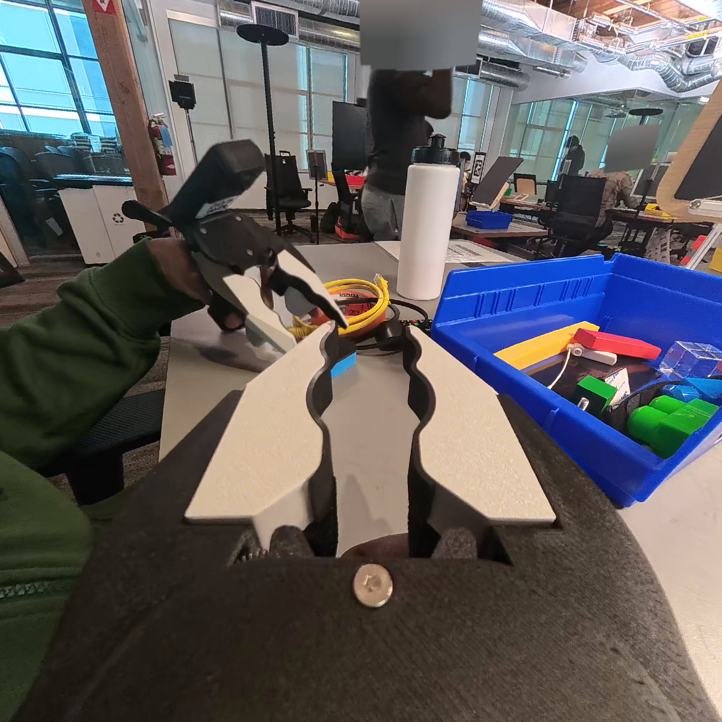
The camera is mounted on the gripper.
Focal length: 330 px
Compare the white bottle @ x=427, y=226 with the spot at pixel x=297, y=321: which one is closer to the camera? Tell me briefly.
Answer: Pretty sure it's the spot at pixel x=297, y=321.
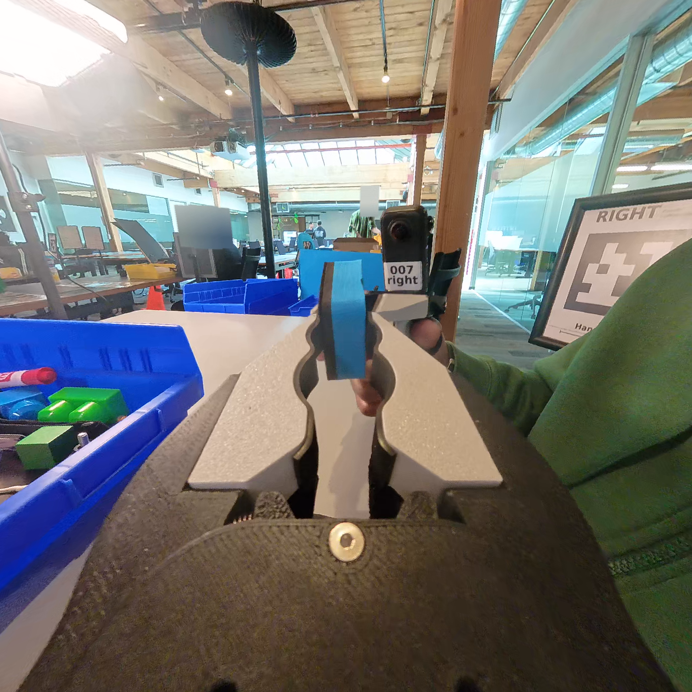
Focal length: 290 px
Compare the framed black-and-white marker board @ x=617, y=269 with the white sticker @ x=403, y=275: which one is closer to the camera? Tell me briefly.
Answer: Pretty sure it's the white sticker.
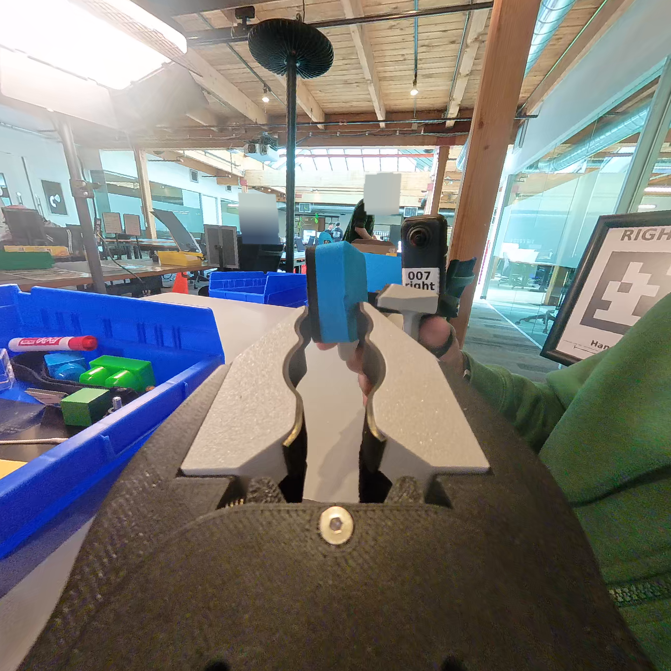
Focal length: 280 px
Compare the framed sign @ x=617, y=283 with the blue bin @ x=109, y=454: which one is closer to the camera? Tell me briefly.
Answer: Pretty sure it's the blue bin.
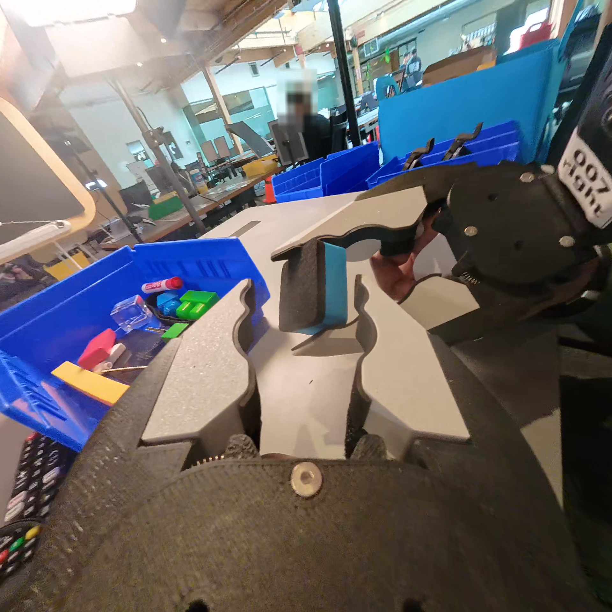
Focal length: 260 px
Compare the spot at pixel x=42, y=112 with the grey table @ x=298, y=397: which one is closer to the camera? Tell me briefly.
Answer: Pretty sure it's the grey table @ x=298, y=397.
